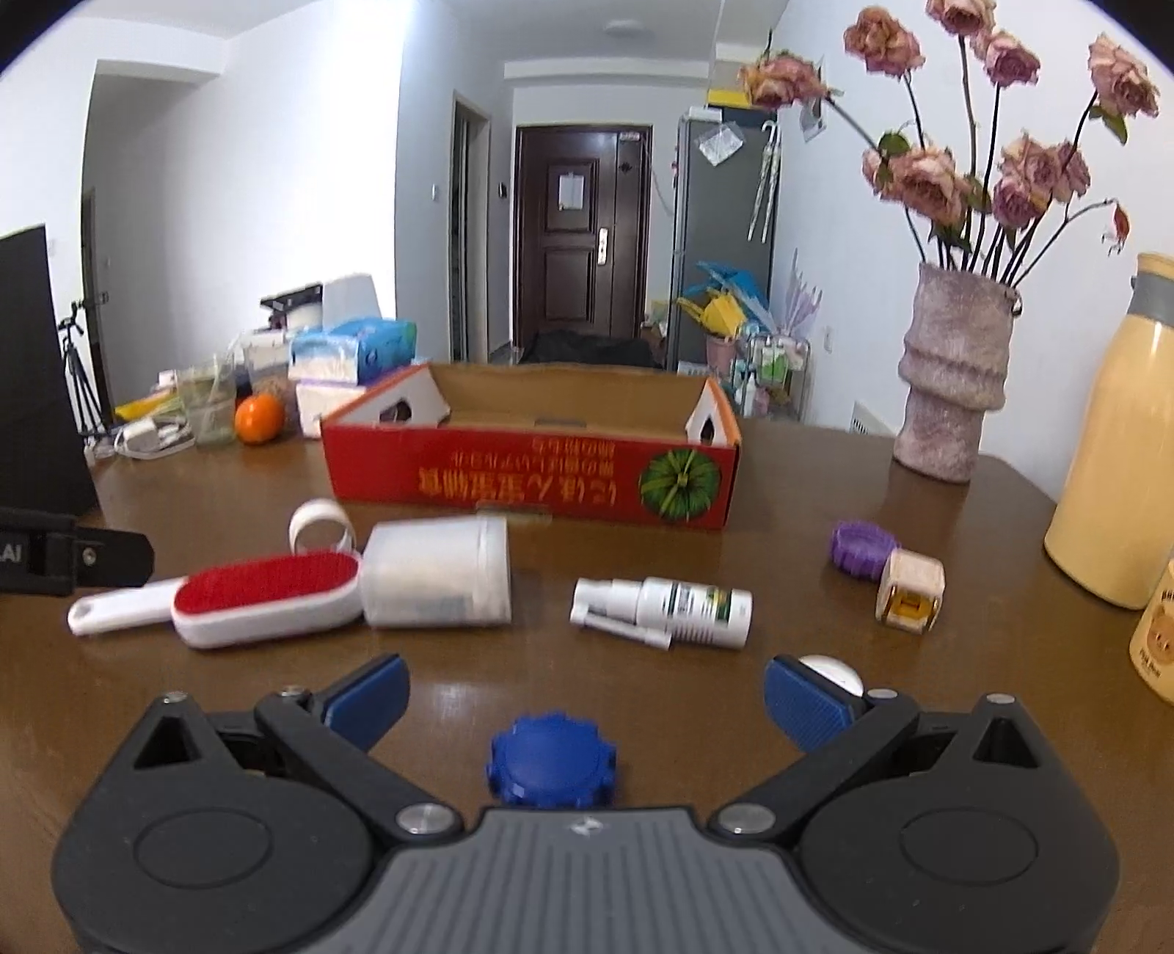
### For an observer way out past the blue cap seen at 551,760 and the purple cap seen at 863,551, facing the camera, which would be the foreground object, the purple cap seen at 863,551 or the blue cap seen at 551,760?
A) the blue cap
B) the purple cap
B

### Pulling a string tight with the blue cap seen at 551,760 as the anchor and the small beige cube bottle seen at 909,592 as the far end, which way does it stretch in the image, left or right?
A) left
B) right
B

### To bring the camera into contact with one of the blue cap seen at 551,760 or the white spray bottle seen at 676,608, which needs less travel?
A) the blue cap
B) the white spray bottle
A

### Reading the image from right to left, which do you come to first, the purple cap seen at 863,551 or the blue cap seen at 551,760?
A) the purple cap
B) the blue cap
A

